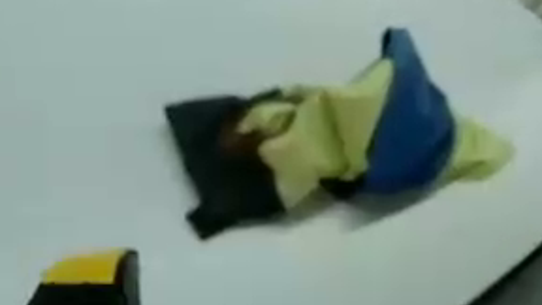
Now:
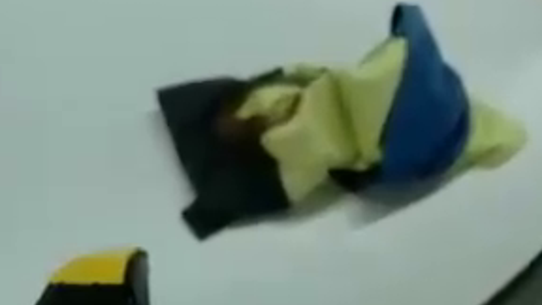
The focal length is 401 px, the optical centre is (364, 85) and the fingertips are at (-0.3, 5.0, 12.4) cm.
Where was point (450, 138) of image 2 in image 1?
[435, 152]
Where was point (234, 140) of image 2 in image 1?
[235, 151]
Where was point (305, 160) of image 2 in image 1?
[298, 170]
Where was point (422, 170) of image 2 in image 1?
[407, 181]
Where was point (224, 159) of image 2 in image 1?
[226, 168]
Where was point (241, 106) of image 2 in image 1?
[242, 121]
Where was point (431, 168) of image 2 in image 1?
[417, 179]
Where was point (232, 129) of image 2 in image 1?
[233, 142]
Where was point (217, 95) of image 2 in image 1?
[221, 111]
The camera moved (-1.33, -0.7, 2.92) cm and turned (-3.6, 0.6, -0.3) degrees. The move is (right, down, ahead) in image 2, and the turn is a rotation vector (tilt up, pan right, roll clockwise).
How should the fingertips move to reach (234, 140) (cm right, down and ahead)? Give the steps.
Match in image 1: (235, 151)
Lens distortion: too large to triangulate
Depth by eye: about 29.6 cm
Right of the camera: about -10.1 cm
Down from the camera: about 4.2 cm
From the fingertips = (right, down, depth) - fingertips = (-10.1, 4.2, 29.6) - (-0.3, 5.0, 12.4) = (-9.8, -0.8, 17.2) cm
Between the fingers? no
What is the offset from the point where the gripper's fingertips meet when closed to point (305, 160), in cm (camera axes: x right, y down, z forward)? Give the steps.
Match in image 1: (298, 170)
Lens distortion: small
With the camera's turn undone = (298, 170) rotated by (3.6, -0.6, 0.3) degrees = (294, 144)
Shift in y = 144 - 160 = -16 px
Pixels from centre = 144 - 85 = 59 px
Depth = (focal length * move down - pixels from centre * move ahead) / shift = (401 * (-0.7) - 59 * 2.92) / (-16) = (-280.7 - 172.28) / (-16) = -452.98 / (-16) = 28.3 cm
Right of the camera = (x - centre x) * depth / focal length = (305 - 364) * 28.3 / 401 = -4.2 cm
Down from the camera = (y - centre y) * depth / focal length = (160 - 85) * 28.3 / 401 = 5.3 cm
From the fingertips = (right, down, depth) - fingertips = (-4.2, 5.3, 28.3) - (-0.3, 5.0, 12.4) = (-3.9, 0.3, 15.9) cm
Between the fingers? no
